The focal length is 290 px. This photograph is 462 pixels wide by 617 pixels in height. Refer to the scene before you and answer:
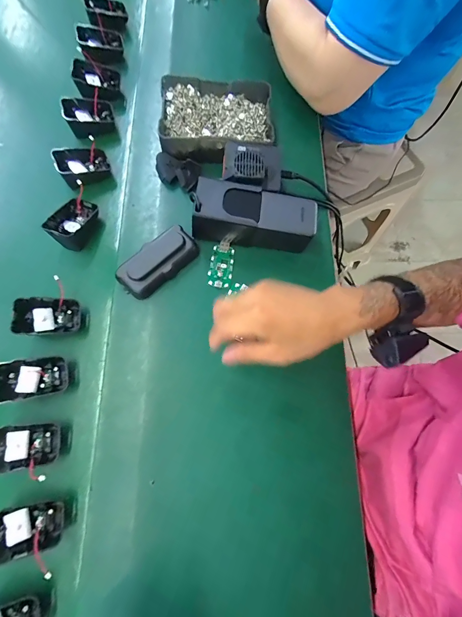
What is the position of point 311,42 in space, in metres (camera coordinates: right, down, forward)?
(0.107, -0.352, 0.380)

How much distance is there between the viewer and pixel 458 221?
1.241 metres

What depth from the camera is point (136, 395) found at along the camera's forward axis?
13.67 inches

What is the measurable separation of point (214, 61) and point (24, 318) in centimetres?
52.9

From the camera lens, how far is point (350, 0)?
0.337 m

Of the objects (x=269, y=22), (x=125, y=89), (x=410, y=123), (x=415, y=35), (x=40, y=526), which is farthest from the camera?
(x=410, y=123)

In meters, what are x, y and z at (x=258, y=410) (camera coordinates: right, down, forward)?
(0.044, 0.162, 0.455)

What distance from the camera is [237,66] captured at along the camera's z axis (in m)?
0.495

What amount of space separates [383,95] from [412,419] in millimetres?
516

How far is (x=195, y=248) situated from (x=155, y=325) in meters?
0.114

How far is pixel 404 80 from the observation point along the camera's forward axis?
18.11 inches

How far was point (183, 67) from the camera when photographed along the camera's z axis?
1.721 feet

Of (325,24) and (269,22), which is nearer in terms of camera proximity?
(325,24)

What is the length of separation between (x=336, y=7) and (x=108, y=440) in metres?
0.586

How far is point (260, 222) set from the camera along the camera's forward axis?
0.353 m

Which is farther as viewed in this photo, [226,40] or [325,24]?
[226,40]

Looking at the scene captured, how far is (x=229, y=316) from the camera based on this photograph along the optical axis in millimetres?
274

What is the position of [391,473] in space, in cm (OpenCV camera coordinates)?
(21.0, 21.7, 37.7)

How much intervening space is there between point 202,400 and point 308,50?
0.502m

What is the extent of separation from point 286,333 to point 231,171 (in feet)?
0.774

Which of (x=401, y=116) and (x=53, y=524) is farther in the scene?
(x=401, y=116)

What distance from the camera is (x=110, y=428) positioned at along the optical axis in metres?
0.330

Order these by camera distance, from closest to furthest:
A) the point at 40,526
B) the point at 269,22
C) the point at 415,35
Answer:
1. the point at 40,526
2. the point at 415,35
3. the point at 269,22
